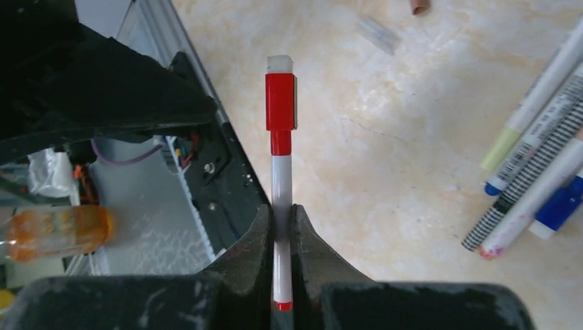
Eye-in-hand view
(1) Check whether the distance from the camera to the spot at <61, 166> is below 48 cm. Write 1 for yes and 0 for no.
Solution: 0
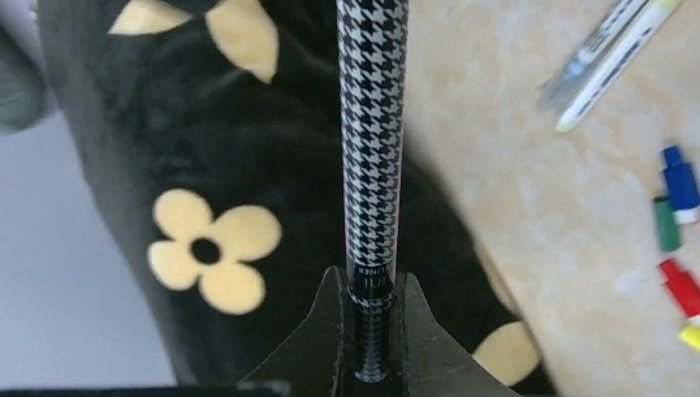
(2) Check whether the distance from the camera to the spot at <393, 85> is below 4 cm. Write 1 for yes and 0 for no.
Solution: 0
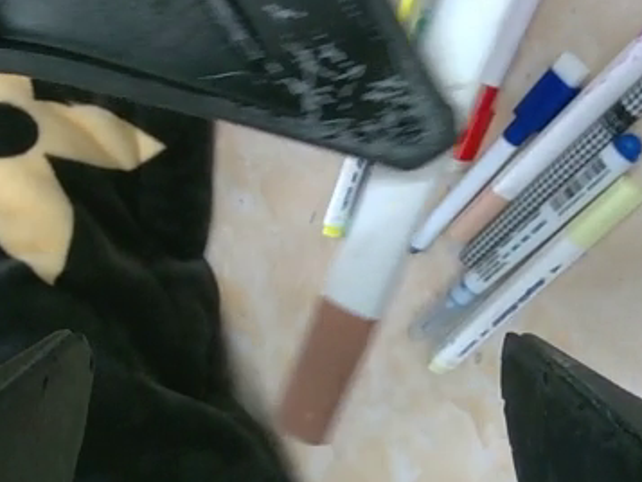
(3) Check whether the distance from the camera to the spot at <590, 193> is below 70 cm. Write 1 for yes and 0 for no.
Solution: 1
